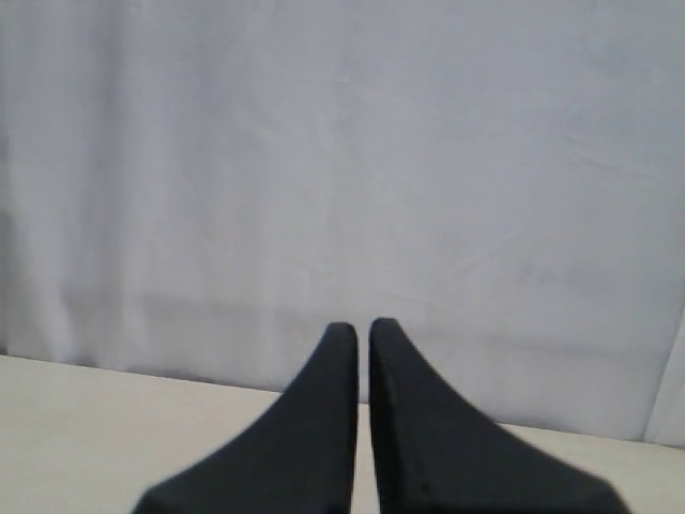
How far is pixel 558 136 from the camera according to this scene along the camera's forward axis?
25.87 inches

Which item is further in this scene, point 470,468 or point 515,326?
point 515,326

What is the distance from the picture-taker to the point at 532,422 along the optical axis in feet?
2.319

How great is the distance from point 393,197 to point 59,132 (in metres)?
0.488

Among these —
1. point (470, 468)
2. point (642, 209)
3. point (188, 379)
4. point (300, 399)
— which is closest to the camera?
point (470, 468)

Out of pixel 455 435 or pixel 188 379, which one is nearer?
pixel 455 435

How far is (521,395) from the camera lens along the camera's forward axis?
704 millimetres

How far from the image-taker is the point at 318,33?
2.253 ft

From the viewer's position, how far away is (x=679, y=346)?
26.01 inches

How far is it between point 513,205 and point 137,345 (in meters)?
0.572

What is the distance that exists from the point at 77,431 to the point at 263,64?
0.497 m

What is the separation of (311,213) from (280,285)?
4.45 inches

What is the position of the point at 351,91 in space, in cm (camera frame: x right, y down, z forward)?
(1.3, -18.8, 69.0)

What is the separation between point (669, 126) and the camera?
0.636 m

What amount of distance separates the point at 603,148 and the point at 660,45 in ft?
0.438

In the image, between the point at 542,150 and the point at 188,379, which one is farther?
the point at 188,379

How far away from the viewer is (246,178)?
0.728 m

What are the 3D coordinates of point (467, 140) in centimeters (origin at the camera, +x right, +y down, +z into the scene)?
(16.1, -12.1, 67.6)

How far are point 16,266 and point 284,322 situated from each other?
1.362 ft

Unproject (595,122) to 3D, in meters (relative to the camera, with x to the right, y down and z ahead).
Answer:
(0.310, -0.138, 0.649)

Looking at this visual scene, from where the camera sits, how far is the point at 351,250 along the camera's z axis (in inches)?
28.39

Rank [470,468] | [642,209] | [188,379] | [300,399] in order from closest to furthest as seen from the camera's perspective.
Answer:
[470,468] < [300,399] < [642,209] < [188,379]

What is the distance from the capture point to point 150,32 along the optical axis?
0.719 meters
